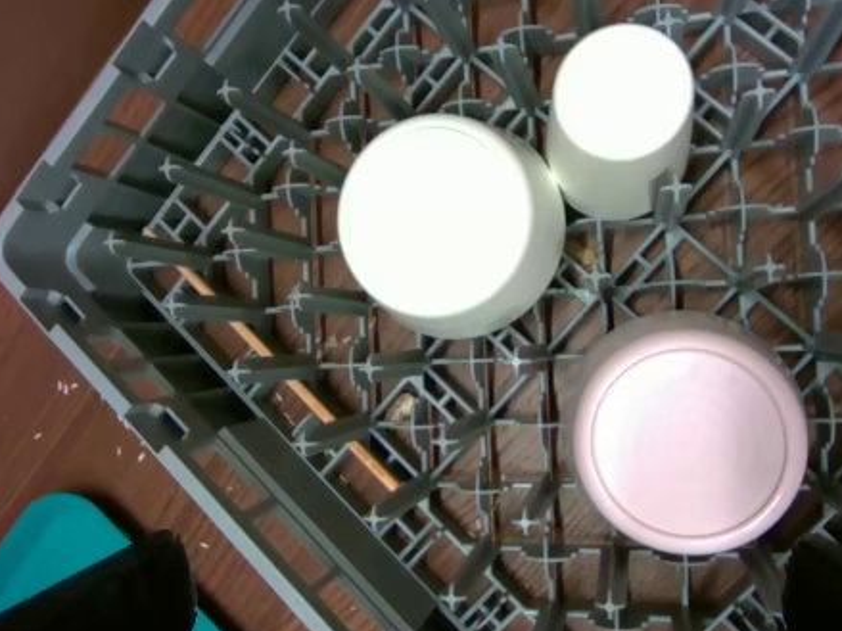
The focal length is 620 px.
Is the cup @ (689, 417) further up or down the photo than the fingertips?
Up
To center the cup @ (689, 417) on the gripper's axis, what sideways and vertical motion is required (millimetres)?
Right 88 millimeters; down 72 millimeters
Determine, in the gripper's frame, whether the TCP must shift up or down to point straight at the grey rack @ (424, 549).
Down
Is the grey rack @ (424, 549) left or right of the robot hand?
Left
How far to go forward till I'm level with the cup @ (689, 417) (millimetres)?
160 millimeters
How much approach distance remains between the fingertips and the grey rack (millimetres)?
224 millimeters
